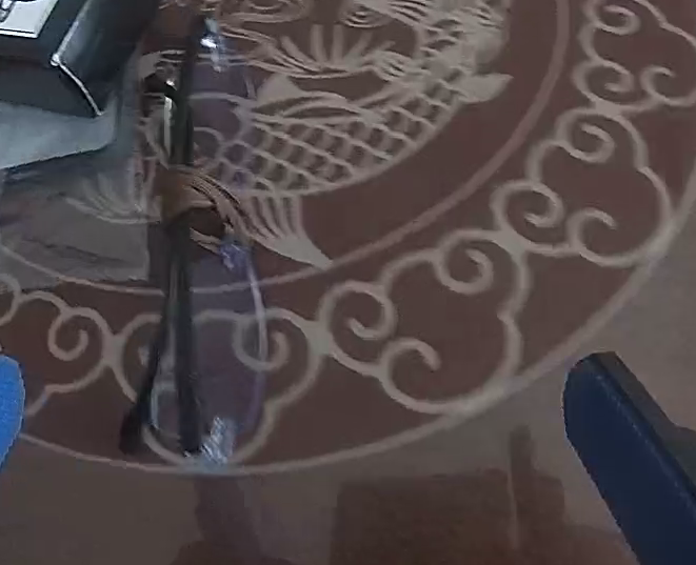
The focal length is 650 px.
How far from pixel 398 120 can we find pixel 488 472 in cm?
10.5

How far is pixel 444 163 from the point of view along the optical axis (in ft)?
0.603

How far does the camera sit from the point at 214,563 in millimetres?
151

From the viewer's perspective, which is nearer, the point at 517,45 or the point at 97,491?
the point at 97,491

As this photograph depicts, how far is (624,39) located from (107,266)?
0.596 feet

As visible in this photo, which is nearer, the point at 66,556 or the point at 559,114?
the point at 66,556

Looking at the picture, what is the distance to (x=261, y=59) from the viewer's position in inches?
8.09

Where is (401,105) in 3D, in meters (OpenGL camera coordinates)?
(0.017, 0.053, -0.192)

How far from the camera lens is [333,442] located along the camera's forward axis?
16.0cm

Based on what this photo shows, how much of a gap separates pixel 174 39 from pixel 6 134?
69mm

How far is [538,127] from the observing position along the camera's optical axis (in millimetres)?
184

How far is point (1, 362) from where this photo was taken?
104 mm

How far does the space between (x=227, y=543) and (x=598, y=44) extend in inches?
7.31

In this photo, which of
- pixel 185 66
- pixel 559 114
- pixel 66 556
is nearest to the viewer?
pixel 66 556

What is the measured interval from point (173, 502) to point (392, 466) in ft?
0.185

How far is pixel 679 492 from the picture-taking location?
0.256ft

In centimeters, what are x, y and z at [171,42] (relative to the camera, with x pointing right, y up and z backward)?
(-6.3, 8.5, -21.4)

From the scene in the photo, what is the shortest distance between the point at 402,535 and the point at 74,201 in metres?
0.139

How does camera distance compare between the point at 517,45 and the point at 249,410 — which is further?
the point at 517,45

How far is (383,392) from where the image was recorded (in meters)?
0.163

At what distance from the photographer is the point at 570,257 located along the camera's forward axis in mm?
169

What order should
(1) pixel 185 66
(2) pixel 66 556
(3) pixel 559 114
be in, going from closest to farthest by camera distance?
(2) pixel 66 556 < (3) pixel 559 114 < (1) pixel 185 66

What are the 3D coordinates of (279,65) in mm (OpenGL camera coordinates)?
(-22, 71, -204)
